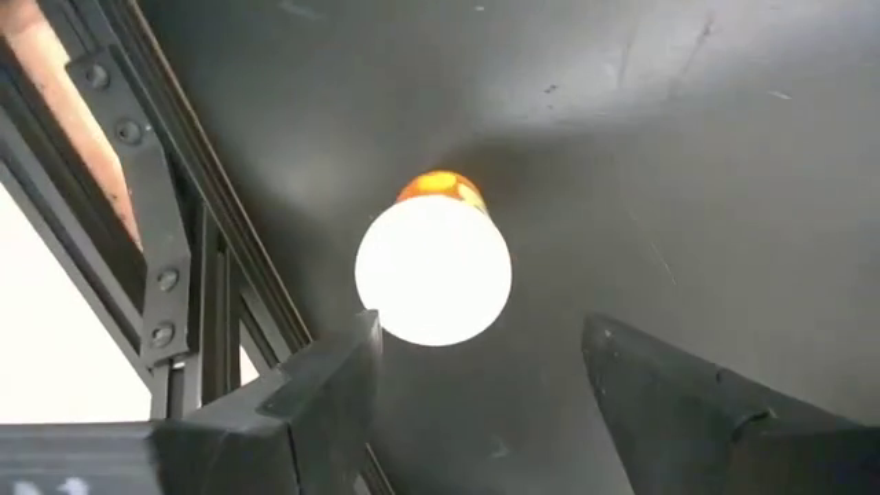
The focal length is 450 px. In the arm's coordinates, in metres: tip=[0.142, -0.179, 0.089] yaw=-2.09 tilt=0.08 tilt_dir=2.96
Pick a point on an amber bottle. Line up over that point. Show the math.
Amber bottle: pixel (433, 268)
Where the gripper would land: (476, 281)
Offset right in the image ≈ -0.012 m
Offset up in the image ≈ 0.003 m
Image right, in the arm's axes = (cos(yaw), sin(yaw)) = (cos(-2.09), sin(-2.09)) = (-0.496, -0.868)
Image up, in the arm's axes = (-sin(yaw), cos(yaw)) = (0.868, -0.496)
Move = offset right × image right + offset up × image up = -0.012 × (-0.496, -0.868) + 0.003 × (0.868, -0.496) = (0.009, 0.009) m
Target = tip + move = (0.142, -0.179) + (0.009, 0.009) = (0.151, -0.170) m
Length of the move = √(0.009² + 0.009²) = 0.013 m
Already lined up (within 0.02 m)? 0.013 < 0.02, so yes
